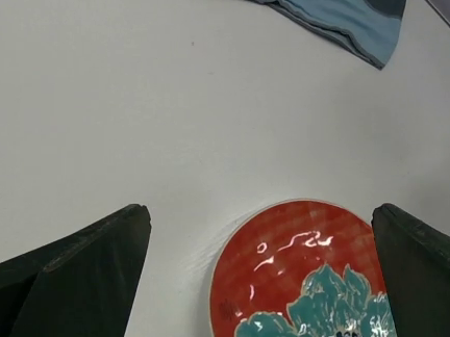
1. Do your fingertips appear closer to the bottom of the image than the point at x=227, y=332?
no
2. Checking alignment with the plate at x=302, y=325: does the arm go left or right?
right
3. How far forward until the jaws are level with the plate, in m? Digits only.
0.044
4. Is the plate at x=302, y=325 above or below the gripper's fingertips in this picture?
below
